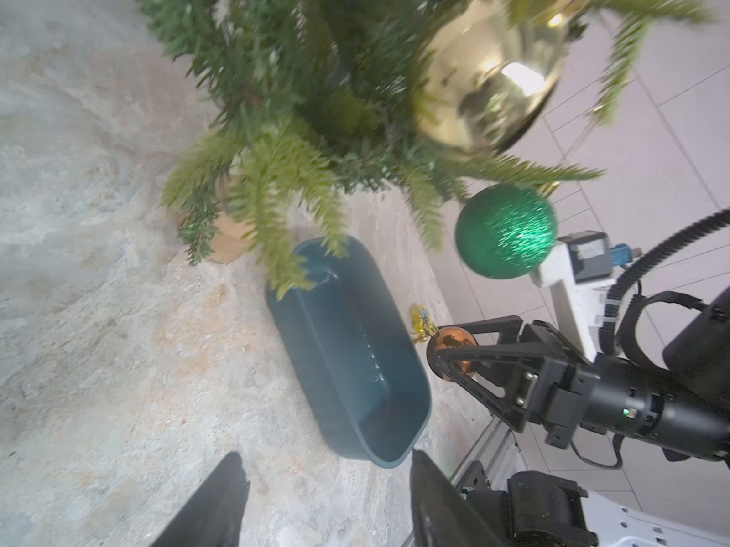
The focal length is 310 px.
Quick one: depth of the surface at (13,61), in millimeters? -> About 231mm.
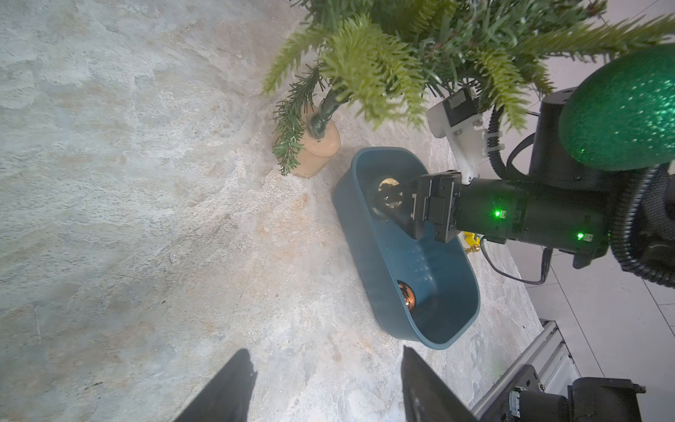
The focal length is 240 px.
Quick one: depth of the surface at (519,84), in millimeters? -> About 133mm.
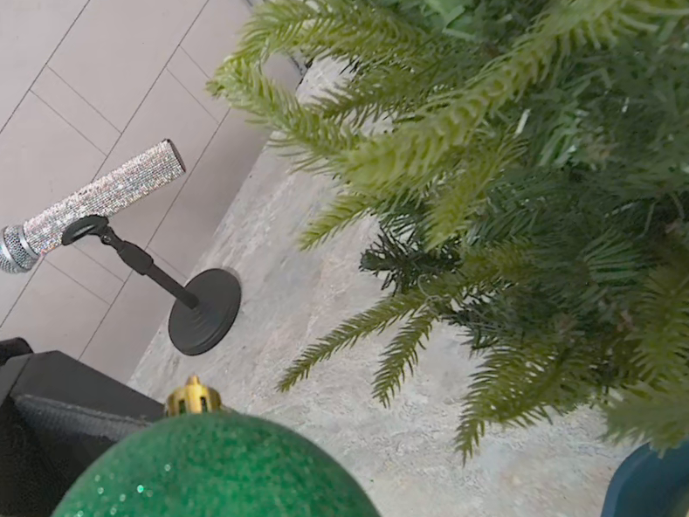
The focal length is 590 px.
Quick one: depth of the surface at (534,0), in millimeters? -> About 198mm.
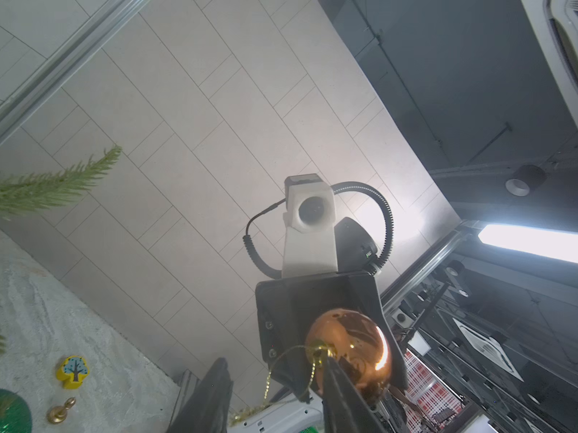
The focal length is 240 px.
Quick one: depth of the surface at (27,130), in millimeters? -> About 541mm.
